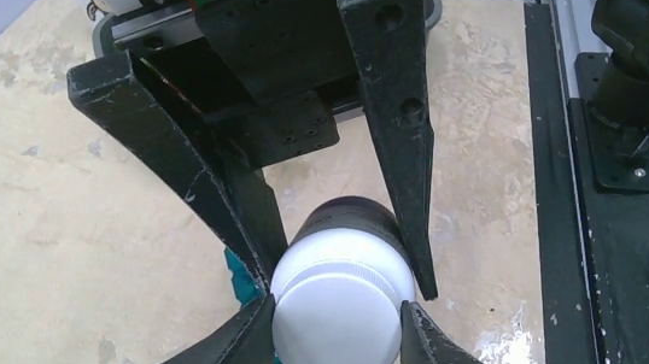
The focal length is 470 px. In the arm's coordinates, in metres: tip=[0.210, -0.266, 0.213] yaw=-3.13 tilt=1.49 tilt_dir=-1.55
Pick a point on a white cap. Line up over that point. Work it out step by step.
White cap: pixel (340, 286)
Spot straight below the gripper: (337, 313)
Error right in the picture ≈ 0.003 m
Error up in the picture ≈ -0.001 m
Picture right, in the arm's axes = (cos(yaw), sin(yaw)) = (cos(-3.13), sin(-3.13)) = (-1.000, -0.012)
Picture up, in the arm's axes = (-sin(yaw), cos(yaw)) = (0.012, -1.000)
Move = error right · picture right + error up · picture up = 0.003 · (-1.000, -0.012) + (-0.001) · (0.012, -1.000) = (-0.003, 0.001) m
New position = tip + move = (0.210, -0.266) + (-0.003, 0.001) = (0.207, -0.265) m
Distance to move = √((-0.003)² + 0.001²) = 0.003 m
Lined up before moving (within 0.02 m)? 0.003 < 0.02, so yes
